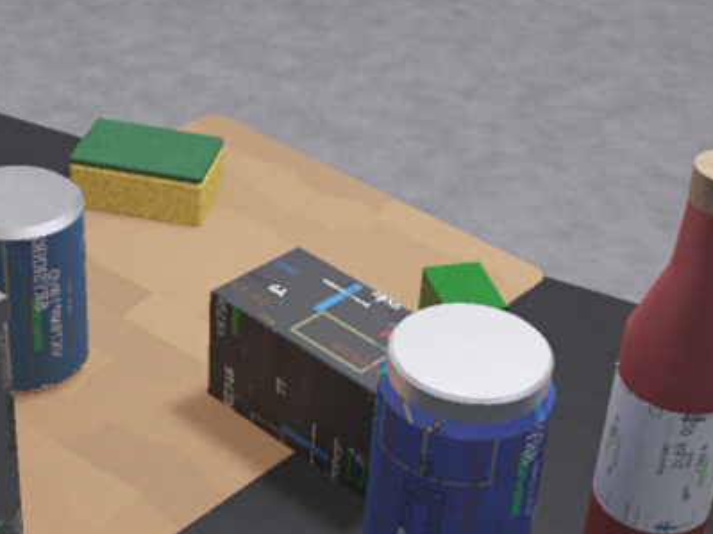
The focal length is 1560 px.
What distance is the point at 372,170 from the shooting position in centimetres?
297.6

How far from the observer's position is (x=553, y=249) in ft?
9.14

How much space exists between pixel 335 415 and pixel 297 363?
1.34 inches

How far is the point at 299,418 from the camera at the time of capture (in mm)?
840

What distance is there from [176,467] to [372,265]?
235mm

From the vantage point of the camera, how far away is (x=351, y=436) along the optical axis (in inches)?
32.07

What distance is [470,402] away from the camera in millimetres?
682

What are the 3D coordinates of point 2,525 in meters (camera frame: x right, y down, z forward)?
(-0.157, 0.115, 0.695)

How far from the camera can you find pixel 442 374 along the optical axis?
27.36 inches

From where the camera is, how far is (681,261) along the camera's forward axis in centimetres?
70.4

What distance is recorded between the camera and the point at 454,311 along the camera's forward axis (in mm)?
736

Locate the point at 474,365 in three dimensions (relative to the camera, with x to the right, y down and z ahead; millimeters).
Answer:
(53, 44, 702)

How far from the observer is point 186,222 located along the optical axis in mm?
1039

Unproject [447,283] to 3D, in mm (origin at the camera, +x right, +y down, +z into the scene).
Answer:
(54, 10, 931)
